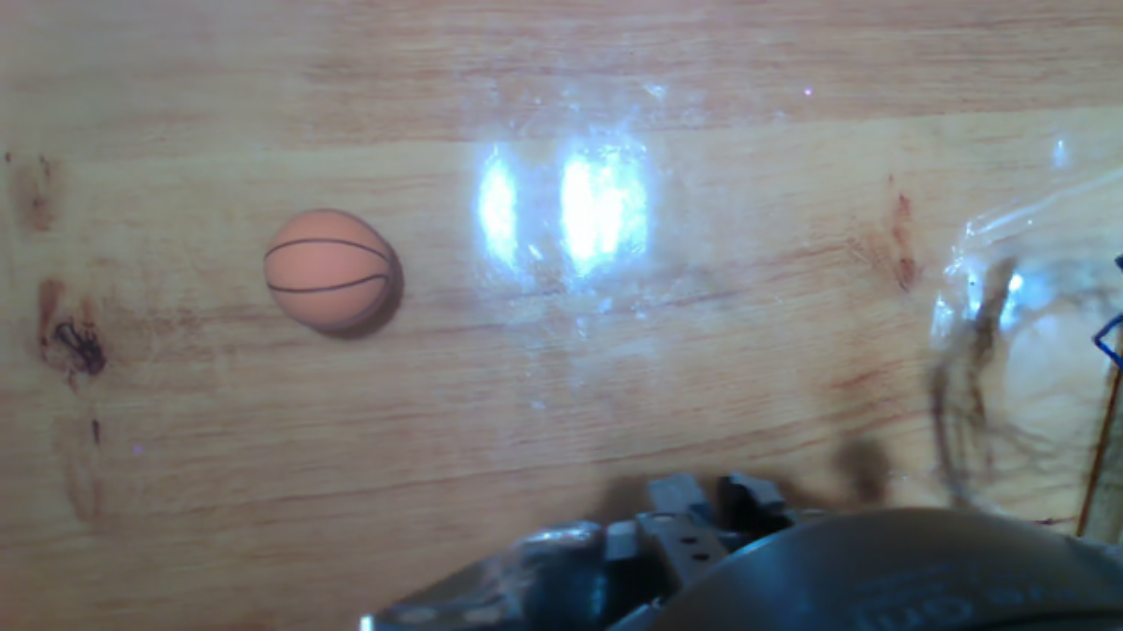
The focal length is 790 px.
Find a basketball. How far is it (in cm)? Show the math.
Position in the image: (329, 256)
Endpoints: (284, 226), (373, 315)
Span in pixels = √((373 − 284)² + (315 − 226)²) = 126 px
Real span ≈ 5.9 cm
Depth = focal length × real span / span in pixels = 790 × 5.9 / 126 = 37.0 cm
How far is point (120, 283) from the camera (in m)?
0.44
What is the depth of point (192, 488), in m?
0.43
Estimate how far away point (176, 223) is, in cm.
43.5
